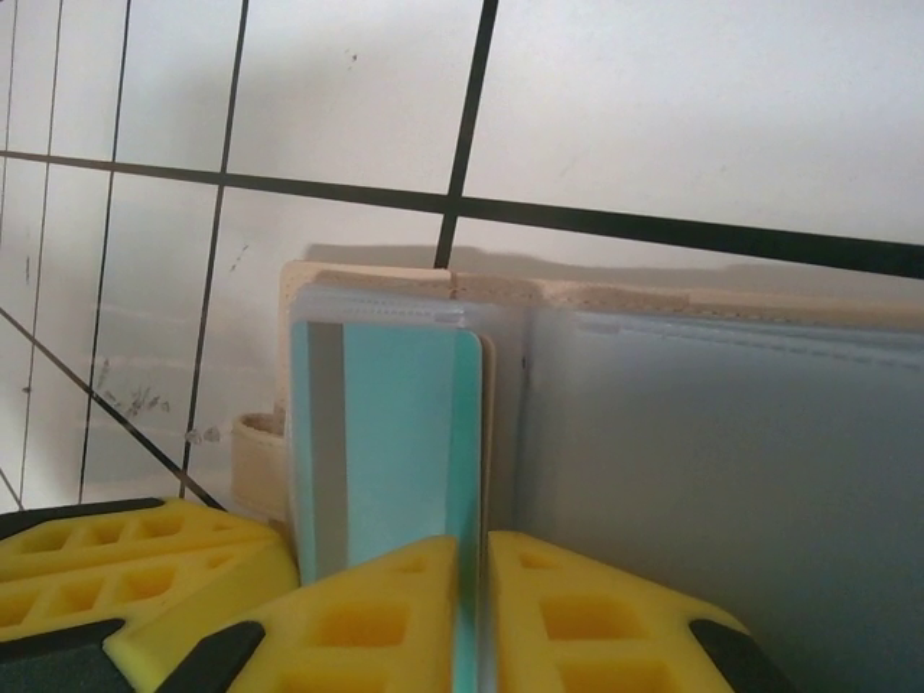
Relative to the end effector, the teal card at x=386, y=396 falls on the left.
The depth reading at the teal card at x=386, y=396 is eleven centimetres.
